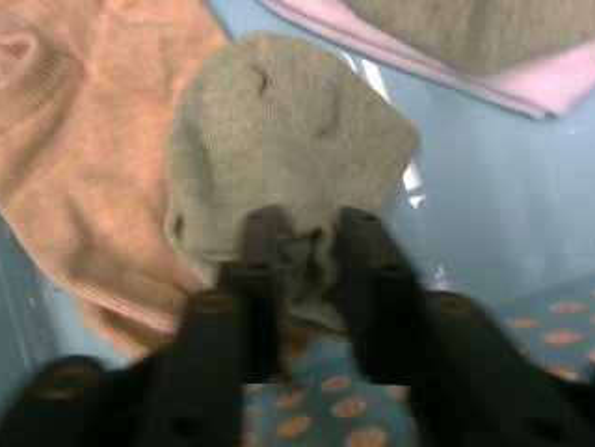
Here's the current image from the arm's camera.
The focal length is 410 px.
Q1. Check whether pixel (512, 323) lies at a greater depth than pixel (203, 328). Answer yes or no.
A1. Yes

Q2. Need depth of pixel (285, 174) from the camera.
A2. Approximately 9.3 centimeters

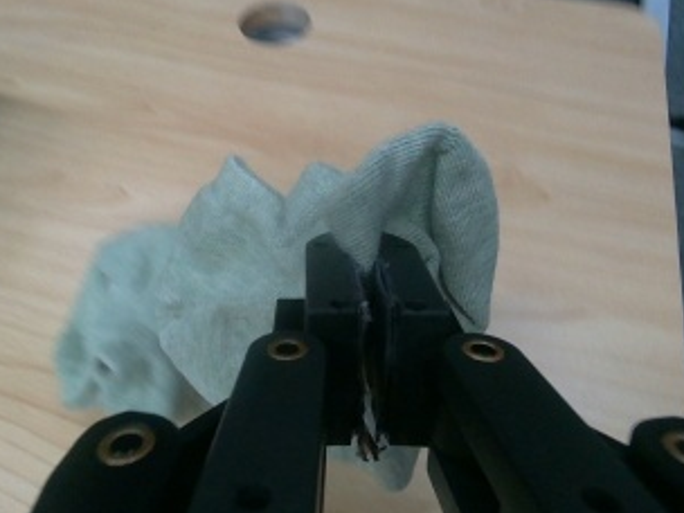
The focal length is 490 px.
Q3. Check whether pixel (46, 230) lies at a greater depth than pixel (583, 50). Answer yes or no.
A3. No

Q4. Need depth of pixel (523, 430) from the camera.
A4. Approximately 5.7 centimeters

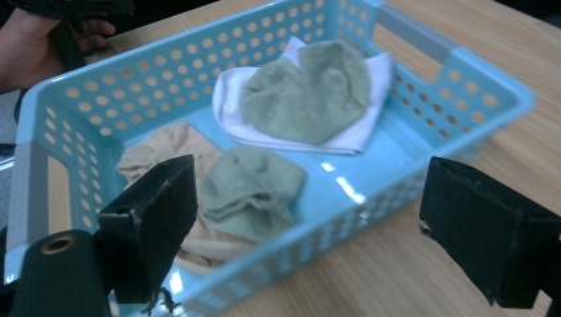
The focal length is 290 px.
Q5. Check whether pixel (25, 168) lies at a greater depth than pixel (457, 62). Answer yes or no.
A5. No

Q6. Need depth of pixel (256, 61) from the camera.
A6. Approximately 29.7 centimeters

